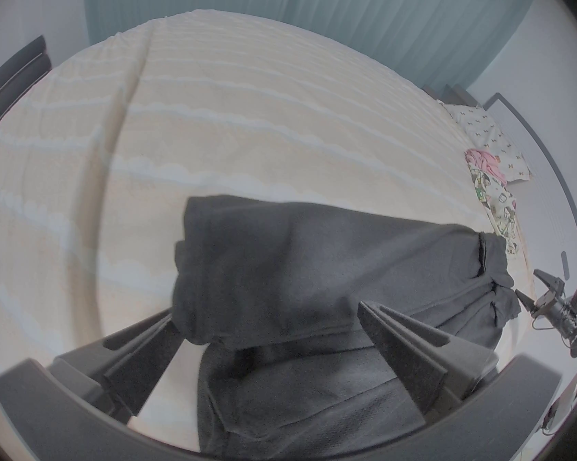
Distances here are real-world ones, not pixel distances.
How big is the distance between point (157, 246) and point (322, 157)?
16.1 cm

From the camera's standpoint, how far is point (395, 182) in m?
0.199

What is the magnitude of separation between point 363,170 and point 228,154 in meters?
0.143

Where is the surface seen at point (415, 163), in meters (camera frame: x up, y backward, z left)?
(0.105, -0.245, -0.211)

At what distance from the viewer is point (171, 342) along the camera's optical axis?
2.57 inches

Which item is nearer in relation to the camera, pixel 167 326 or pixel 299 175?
pixel 167 326

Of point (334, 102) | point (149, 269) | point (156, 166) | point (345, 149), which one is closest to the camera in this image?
point (149, 269)

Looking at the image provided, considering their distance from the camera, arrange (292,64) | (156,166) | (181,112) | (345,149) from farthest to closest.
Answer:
(292,64) → (345,149) → (181,112) → (156,166)

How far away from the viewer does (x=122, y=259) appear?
0.268ft

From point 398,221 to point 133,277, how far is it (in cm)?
21.6

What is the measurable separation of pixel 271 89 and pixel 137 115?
16.7cm

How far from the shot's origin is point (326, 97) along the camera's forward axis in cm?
23.0

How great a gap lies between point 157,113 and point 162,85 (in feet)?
0.219

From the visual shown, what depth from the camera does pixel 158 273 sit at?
8.8cm

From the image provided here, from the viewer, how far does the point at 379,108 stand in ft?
0.954

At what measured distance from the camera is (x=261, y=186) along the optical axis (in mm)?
132

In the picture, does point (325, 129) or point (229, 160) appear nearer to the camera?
point (229, 160)

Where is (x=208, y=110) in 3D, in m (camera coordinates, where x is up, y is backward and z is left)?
(0.122, -0.145, 0.080)

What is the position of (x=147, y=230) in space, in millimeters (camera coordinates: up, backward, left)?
(-1, -93, 89)

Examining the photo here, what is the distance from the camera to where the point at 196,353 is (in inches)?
3.15

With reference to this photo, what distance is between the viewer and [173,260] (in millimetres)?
94

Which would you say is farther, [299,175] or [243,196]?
[299,175]

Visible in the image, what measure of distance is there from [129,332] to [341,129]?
0.265 metres
